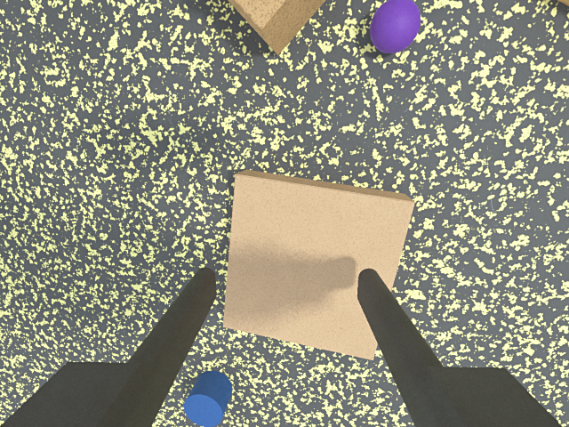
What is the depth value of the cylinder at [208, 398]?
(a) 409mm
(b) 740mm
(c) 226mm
c
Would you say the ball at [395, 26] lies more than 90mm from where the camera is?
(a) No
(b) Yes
b
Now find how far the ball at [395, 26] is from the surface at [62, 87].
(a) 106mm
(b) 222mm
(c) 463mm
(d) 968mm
b
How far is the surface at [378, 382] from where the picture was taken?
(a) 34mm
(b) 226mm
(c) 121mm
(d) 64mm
b
